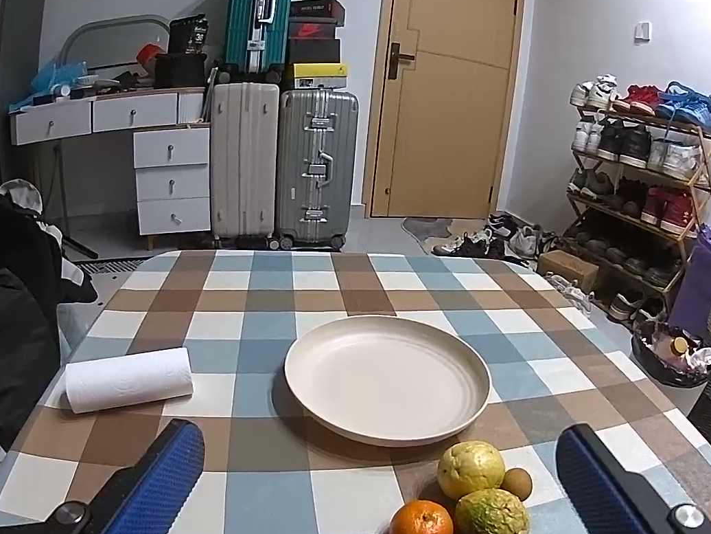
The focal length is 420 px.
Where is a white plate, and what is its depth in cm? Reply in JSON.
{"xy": [380, 380], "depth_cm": 45.4}
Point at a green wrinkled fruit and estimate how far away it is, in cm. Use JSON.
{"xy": [491, 519], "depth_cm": 25.2}
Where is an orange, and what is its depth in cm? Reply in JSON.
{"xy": [422, 529], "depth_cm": 25.6}
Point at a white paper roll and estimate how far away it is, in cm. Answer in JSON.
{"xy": [128, 380], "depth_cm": 34.7}
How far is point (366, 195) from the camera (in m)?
2.628
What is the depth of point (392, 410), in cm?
41.6
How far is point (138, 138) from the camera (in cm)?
166.0
